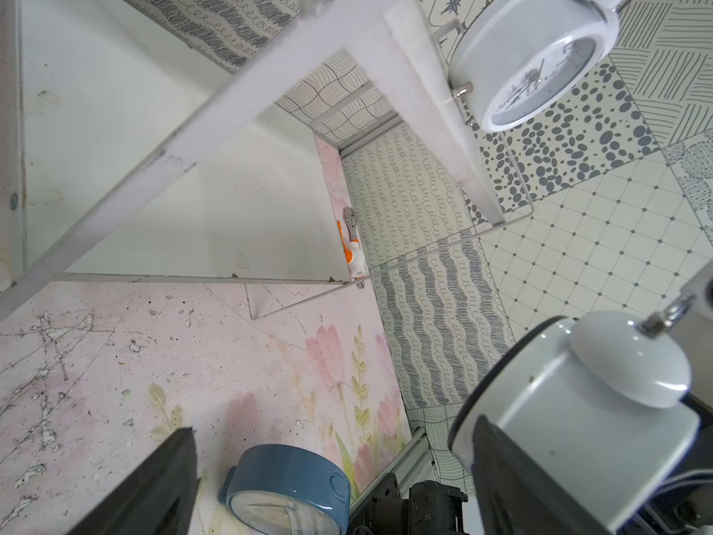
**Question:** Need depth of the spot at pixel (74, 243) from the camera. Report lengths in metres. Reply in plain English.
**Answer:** The camera sees the spot at pixel (74, 243) at a depth of 0.114 metres.

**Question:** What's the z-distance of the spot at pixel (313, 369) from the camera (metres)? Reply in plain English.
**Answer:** Along the camera's viewing axis, the spot at pixel (313, 369) is 0.530 metres out.

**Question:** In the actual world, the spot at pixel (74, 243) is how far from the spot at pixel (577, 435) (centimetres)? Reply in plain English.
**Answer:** Measured point to point, the spot at pixel (74, 243) and the spot at pixel (577, 435) are 18.9 centimetres apart.

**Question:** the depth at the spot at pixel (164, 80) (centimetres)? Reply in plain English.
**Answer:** Measured from the camera, the spot at pixel (164, 80) is 23.2 centimetres away.

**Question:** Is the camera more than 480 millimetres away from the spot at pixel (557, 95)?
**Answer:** nope

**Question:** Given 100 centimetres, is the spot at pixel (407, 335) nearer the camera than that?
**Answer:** yep

